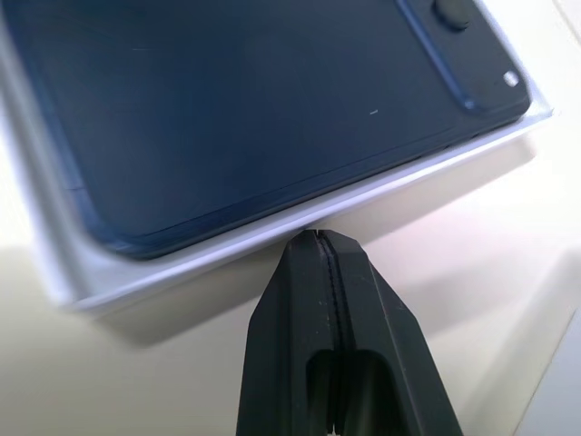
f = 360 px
Input: For this image, determine the depth of the spot at pixel (193, 157). Answer in inches. Spell it out.
Output: three inches
Input: If I drew a straight line from the spot at pixel (564, 301) to the spot at pixel (477, 82), how long would it be? Answer in inches. Spell it out.
Output: three inches
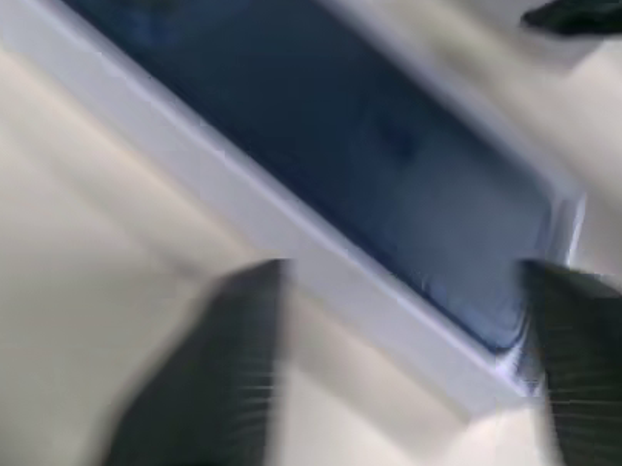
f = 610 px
Input: For this image, determine the depth of the spot at pixel (518, 160). Answer in inches. Spell it out.
Output: eight inches
Input: If I drew a straight line from the spot at pixel (568, 216) to the spot at pixel (561, 63), how long would it be? Answer in inches. Spell it out.
Output: five inches
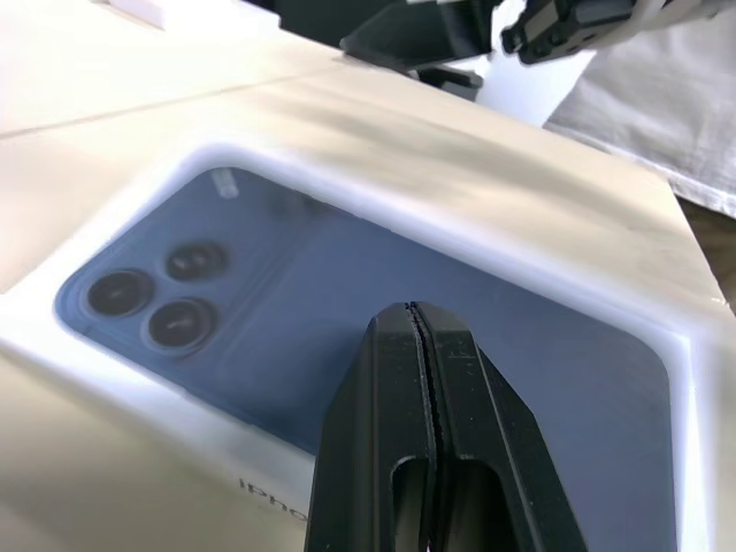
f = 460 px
Input: For this image, determine the depth of the spot at pixel (243, 294). Answer in inches. Spell it out.
Output: five inches
Input: If I drew a straight line from the spot at pixel (243, 294) to the spot at pixel (122, 432), how long would it be? Answer in inches. Spell it out.
Output: two inches
